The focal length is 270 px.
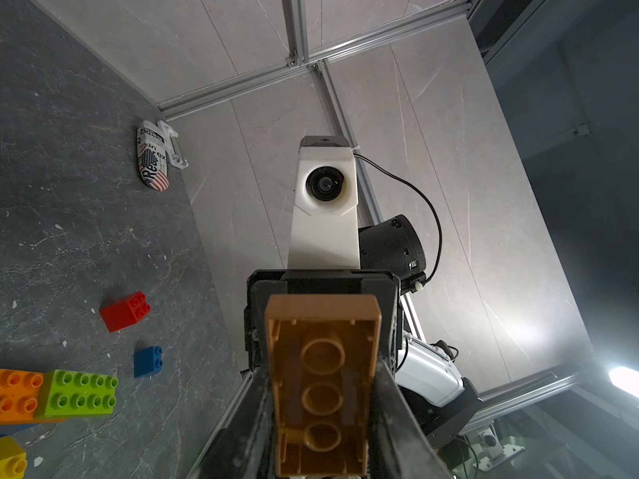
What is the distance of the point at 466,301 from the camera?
759mm

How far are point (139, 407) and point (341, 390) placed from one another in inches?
16.45

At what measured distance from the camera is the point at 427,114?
2.482 feet

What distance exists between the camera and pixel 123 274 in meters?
0.405

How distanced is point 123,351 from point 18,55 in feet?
1.259

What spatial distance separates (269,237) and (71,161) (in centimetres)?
45.8

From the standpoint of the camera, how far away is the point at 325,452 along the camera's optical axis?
7.9 centimetres

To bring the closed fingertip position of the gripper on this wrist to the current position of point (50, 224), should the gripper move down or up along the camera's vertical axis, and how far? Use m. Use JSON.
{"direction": "up", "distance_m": 0.064}

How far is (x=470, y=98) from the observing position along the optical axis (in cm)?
75.6

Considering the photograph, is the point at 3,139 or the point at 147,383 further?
the point at 147,383

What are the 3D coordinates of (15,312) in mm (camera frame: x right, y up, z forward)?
(-289, -65, 259)

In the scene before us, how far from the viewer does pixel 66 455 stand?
0.268 m

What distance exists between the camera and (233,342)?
0.733m

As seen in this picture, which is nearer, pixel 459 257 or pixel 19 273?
pixel 19 273

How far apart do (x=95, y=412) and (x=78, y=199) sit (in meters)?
0.261

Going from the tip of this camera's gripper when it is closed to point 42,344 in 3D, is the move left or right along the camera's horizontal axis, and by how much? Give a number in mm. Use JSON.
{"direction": "left", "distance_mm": 278}

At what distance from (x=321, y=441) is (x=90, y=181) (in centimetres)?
48.2

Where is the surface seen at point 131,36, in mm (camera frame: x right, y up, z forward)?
(-377, 383, 525)

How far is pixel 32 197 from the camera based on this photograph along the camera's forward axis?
304mm

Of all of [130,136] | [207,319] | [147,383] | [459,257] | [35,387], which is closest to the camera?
[35,387]

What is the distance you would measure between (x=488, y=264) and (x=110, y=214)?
34.56 inches

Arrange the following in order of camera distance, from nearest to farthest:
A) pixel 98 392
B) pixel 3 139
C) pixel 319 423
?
pixel 319 423
pixel 98 392
pixel 3 139

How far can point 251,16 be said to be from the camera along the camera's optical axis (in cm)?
57.6

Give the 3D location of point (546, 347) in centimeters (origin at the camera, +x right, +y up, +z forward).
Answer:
(64.1, -28.4, 76.4)

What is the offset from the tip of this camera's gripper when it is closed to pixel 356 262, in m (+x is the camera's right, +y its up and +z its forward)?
(0.023, 0.033, 0.077)

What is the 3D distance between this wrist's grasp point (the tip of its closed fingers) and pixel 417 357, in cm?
29.0

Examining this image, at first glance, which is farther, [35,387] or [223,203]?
[223,203]
